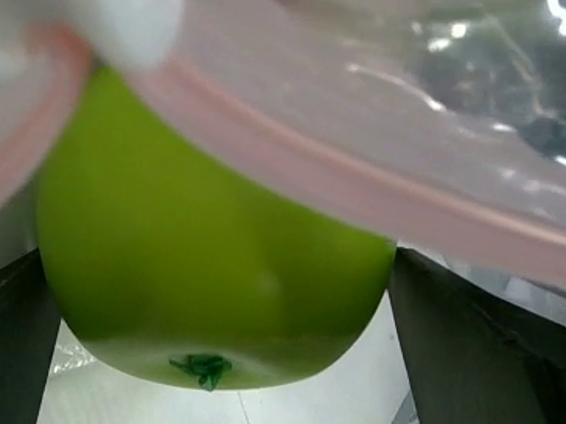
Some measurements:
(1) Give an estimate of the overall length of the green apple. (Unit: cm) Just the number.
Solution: 7.1
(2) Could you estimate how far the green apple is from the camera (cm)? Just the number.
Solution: 11.0
